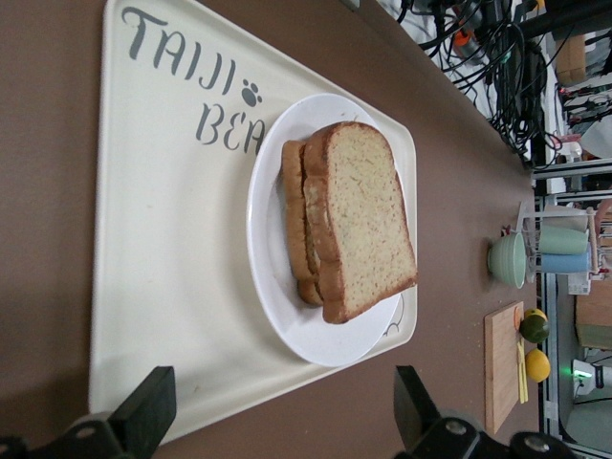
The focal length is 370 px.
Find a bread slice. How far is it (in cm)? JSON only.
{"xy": [356, 210], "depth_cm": 29.3}
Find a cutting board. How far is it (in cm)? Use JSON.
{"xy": [502, 337], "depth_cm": 81.8}
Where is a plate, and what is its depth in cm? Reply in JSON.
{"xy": [321, 343], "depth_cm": 32.9}
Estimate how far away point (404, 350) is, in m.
0.47
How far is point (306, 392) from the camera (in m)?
0.32
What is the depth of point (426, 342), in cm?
52.7
